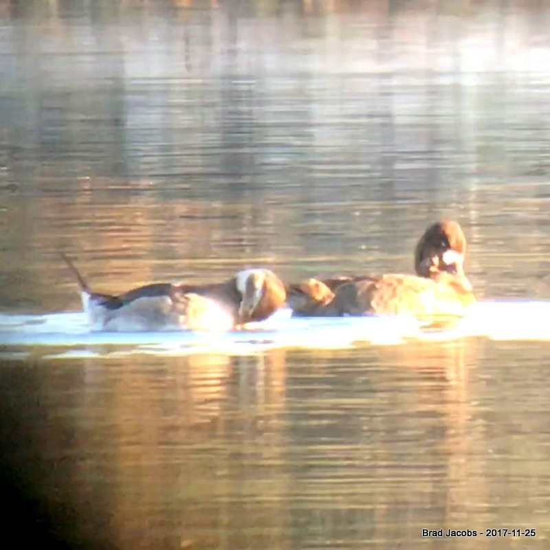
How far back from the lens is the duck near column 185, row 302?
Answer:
roughly 2.31 m
